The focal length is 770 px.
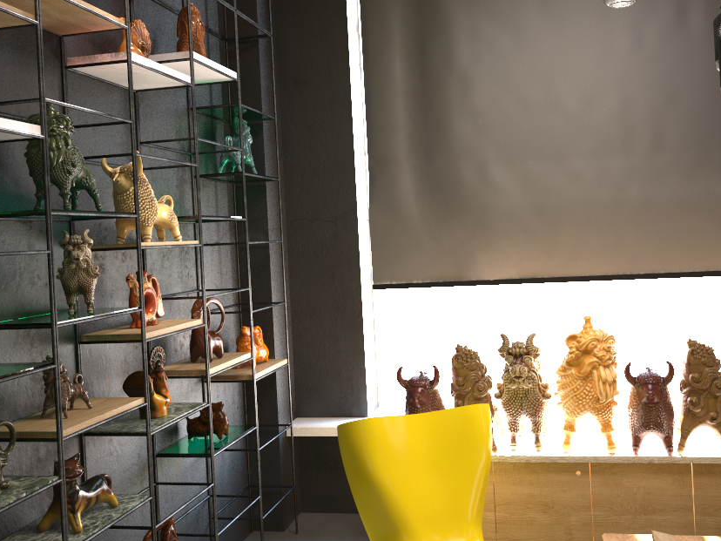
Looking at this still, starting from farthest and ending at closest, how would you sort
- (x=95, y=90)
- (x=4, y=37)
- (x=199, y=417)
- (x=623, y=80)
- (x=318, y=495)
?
(x=318, y=495)
(x=623, y=80)
(x=199, y=417)
(x=95, y=90)
(x=4, y=37)

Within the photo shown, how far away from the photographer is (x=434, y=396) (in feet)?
12.3

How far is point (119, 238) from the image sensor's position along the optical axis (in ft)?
9.80

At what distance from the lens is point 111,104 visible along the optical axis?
3137mm

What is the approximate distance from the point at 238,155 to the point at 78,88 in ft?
3.52

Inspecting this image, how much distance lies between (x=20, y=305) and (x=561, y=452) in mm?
2459

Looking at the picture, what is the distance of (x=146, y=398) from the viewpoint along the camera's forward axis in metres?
2.81

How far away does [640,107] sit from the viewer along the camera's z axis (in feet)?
13.3

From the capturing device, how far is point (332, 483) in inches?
181

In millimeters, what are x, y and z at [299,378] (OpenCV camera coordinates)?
(-355, 636, 4603)

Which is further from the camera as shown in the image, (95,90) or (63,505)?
(95,90)

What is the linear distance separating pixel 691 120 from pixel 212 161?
2.55 m

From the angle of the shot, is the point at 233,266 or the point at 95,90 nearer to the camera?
the point at 95,90

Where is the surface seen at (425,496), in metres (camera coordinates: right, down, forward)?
(0.26, 0.89, 3.07)

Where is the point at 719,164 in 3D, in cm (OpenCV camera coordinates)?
(190, -56, 397)

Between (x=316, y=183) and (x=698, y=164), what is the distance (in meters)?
2.12

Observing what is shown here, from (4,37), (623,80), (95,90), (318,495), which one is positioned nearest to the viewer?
(4,37)

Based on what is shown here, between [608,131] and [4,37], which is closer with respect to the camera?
[4,37]

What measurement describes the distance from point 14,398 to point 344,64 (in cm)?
268

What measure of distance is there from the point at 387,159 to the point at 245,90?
2.90 feet

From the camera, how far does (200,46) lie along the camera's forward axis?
3.41 metres

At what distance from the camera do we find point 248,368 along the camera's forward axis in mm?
4026

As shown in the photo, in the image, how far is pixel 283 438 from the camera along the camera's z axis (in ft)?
14.4
